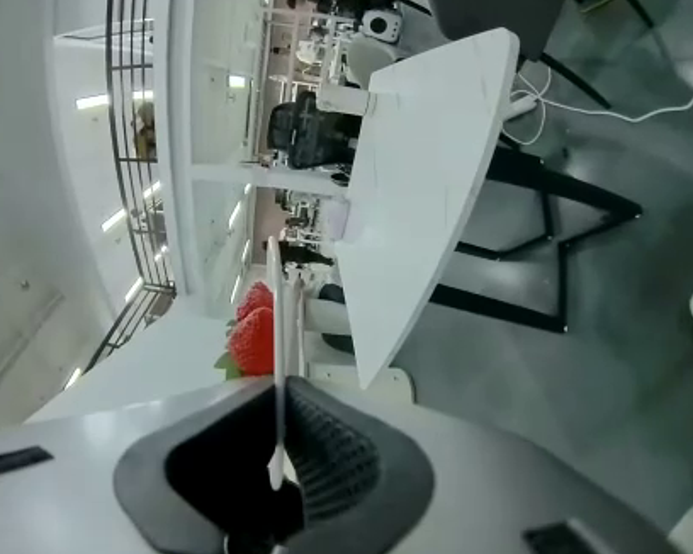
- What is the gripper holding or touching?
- A thin white stick-like object
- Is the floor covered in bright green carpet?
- No, the floor is a smooth grey surface.
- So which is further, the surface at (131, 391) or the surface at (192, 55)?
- the surface at (192, 55)
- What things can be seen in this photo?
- There is a white-topped table with black legs, red strawberries, a thin white stick-like object, a white cable, a dark railing and ceiling lights.
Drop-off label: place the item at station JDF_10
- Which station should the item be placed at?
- The item should be placed at station JDF_10.
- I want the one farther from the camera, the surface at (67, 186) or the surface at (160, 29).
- the surface at (67, 186)
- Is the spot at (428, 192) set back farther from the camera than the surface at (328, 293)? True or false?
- false
